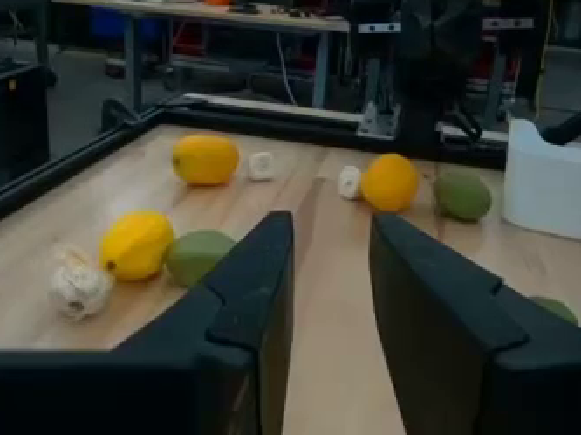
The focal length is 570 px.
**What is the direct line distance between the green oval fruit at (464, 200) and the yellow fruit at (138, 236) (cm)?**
32.3

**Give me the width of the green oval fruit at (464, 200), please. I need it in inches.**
2.3

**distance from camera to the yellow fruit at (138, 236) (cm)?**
41.8

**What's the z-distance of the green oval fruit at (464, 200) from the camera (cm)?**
56.6

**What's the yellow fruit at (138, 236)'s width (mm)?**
50

